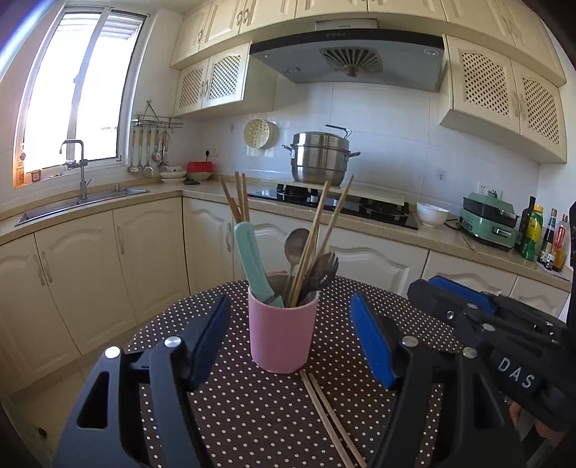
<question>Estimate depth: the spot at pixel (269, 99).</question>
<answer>128.7 centimeters.</answer>
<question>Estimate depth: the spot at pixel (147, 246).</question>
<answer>100.0 centimeters.</answer>
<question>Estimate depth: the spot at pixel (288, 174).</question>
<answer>144.7 centimeters.</answer>
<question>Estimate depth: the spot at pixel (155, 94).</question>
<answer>119.4 centimeters.</answer>
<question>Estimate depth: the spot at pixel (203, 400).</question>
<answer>19.2 centimeters.</answer>
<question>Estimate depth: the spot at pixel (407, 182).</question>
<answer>109.2 centimeters.</answer>
